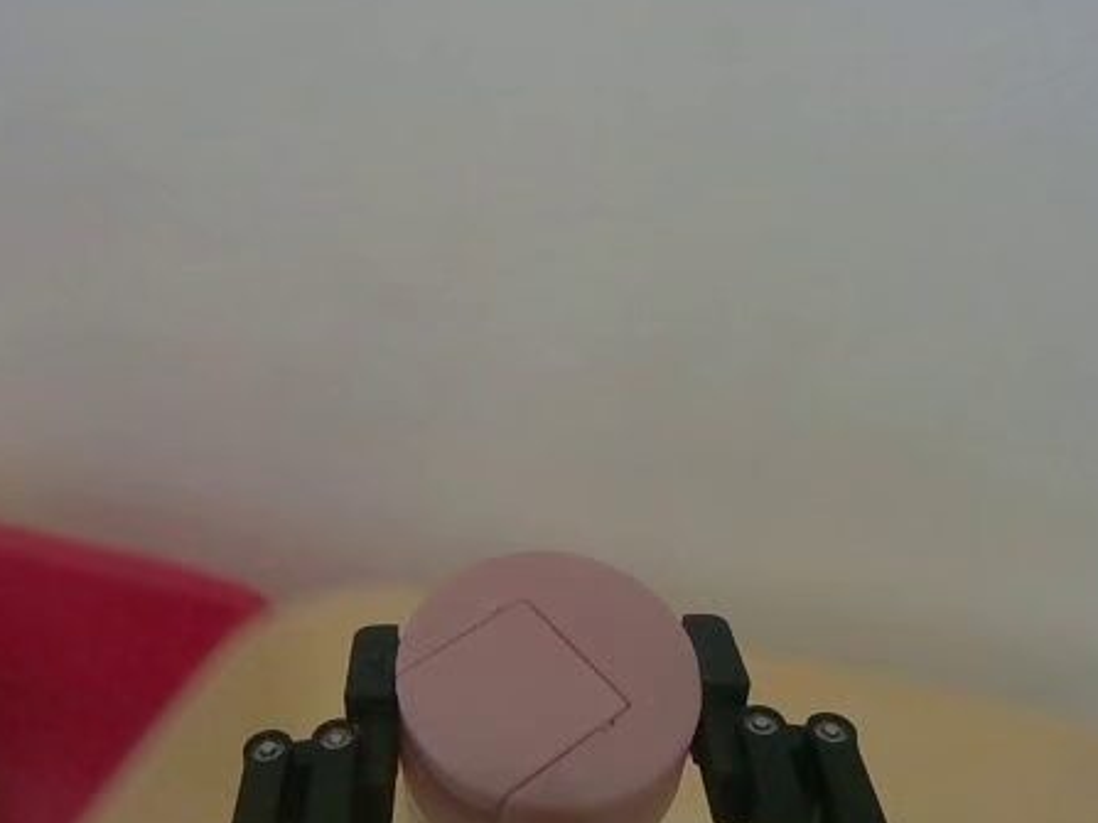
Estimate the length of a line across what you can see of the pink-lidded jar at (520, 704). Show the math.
Real span: about 4.6 cm
Opposite edges: (399, 709), (701, 699)
Apparent span = sqrt((701 - 399)^2 + (709 - 699)^2) = 302 px
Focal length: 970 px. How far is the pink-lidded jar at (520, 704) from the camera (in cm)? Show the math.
Distance from the camera = focal length * real span / apparent span = 970 * 4.6 / 302 = 14.8 cm
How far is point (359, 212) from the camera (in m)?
0.355
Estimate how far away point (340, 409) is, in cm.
39.7
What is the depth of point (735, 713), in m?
0.151
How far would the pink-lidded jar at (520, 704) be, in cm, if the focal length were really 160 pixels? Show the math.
Distance from the camera = focal length * real span / apparent span = 160 * 4.6 / 302 = 2.4 cm
